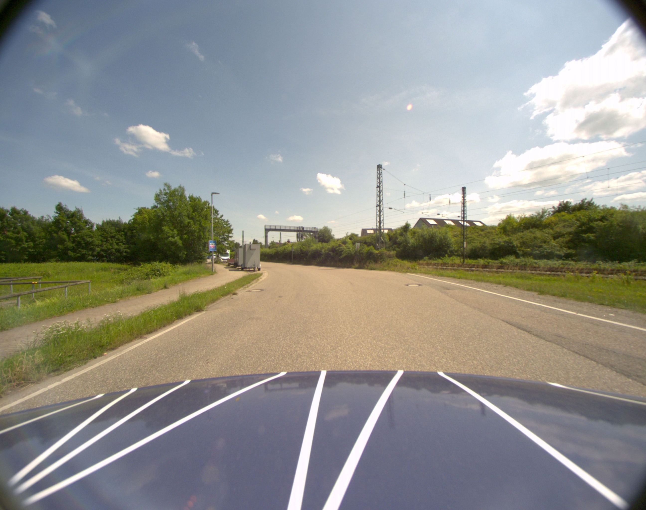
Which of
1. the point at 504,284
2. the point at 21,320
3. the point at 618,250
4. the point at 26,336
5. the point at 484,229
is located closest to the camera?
the point at 26,336

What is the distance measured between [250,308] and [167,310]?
2.26 metres

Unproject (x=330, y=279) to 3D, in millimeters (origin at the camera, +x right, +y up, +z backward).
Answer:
(403, -1412, -14349)

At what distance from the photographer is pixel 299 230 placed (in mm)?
65786

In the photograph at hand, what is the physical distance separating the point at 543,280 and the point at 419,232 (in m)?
30.5

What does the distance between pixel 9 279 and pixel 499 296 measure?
1202 inches

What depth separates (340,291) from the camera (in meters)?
9.85

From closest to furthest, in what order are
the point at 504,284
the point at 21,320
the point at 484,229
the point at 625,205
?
the point at 21,320 < the point at 504,284 < the point at 625,205 < the point at 484,229

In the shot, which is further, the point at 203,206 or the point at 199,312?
the point at 203,206

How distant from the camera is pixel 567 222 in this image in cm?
2943

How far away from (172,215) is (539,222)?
47.3 metres

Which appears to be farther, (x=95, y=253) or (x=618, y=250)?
(x=95, y=253)

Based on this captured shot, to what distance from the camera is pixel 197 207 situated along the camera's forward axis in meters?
27.0

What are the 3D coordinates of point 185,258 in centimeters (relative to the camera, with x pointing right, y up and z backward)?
(-1635, -13, -2679)

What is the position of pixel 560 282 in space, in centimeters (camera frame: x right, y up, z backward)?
(1257, -134, -1210)

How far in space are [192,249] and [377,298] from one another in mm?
28436

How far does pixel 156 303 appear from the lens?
28.4 feet

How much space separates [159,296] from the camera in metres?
10.1

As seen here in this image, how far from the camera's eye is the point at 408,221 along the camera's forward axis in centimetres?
4898

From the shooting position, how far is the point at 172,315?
231 inches

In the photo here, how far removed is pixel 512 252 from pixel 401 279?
2647 centimetres

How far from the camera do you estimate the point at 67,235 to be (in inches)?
1409
